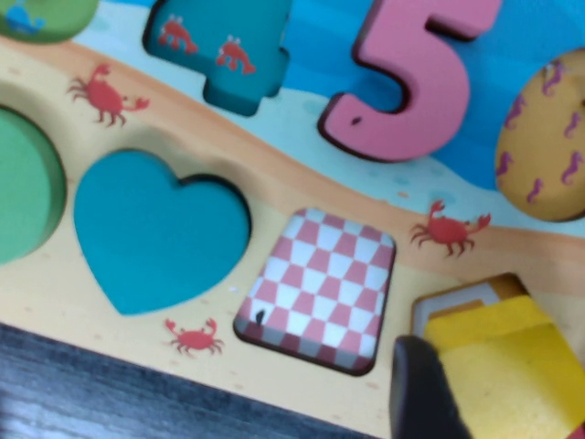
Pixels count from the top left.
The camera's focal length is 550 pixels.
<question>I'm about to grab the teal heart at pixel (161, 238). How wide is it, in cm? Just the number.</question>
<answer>2.9</answer>
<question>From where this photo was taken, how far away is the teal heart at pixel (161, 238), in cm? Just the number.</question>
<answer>9.6</answer>
